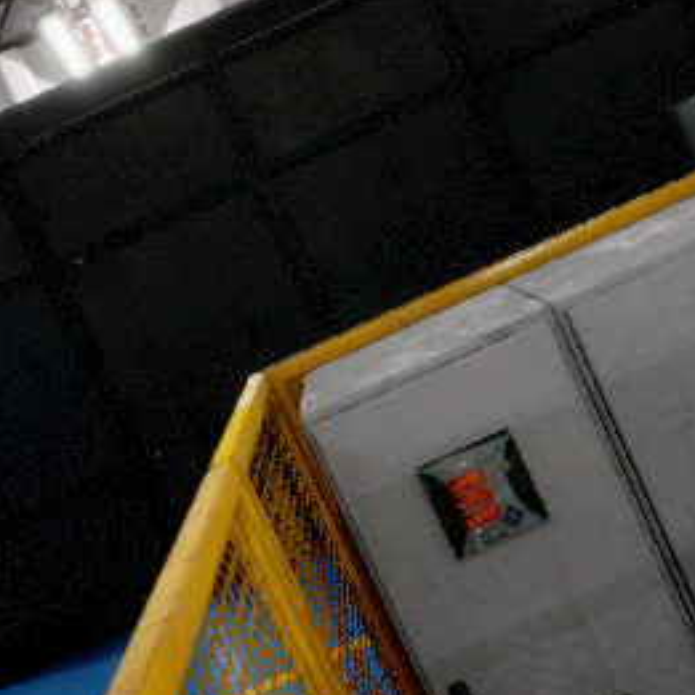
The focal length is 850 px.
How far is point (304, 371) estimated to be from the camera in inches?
112

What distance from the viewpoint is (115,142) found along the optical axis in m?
7.14

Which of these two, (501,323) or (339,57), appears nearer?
(501,323)

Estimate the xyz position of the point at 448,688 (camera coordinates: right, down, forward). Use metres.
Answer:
(0.25, 0.84, 2.28)

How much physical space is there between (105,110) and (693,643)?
6.25m

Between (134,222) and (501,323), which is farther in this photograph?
(134,222)

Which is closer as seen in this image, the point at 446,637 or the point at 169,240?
the point at 446,637

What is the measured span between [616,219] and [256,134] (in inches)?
193

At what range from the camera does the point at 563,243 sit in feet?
9.15

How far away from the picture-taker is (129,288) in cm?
736

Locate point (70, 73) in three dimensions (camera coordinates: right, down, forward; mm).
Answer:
(-5421, -5449, 16057)

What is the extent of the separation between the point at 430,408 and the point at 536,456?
294mm

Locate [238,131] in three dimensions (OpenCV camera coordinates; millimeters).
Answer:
(-934, -1886, 7102)

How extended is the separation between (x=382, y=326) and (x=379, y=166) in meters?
4.66

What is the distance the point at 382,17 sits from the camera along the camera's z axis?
7003 millimetres

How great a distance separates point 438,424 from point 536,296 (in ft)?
1.52

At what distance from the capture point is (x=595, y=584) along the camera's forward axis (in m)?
2.25

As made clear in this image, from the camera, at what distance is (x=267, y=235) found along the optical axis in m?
7.31

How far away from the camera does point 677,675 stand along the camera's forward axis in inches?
90.3

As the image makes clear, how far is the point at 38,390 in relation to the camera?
7.50 m

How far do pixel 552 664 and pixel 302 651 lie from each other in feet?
2.45
